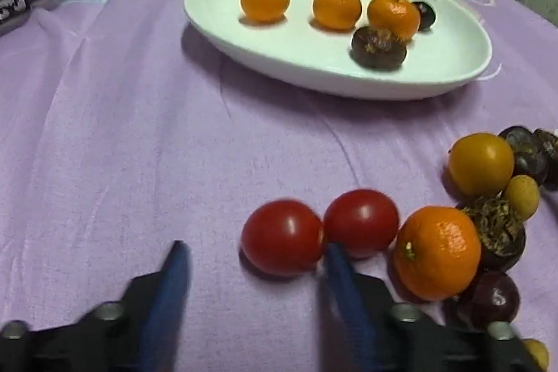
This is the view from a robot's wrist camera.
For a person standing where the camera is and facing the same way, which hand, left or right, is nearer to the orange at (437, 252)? right
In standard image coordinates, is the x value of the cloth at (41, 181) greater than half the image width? no
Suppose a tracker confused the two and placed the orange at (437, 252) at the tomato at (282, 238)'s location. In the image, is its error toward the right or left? left
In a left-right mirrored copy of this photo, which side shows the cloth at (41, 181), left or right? right
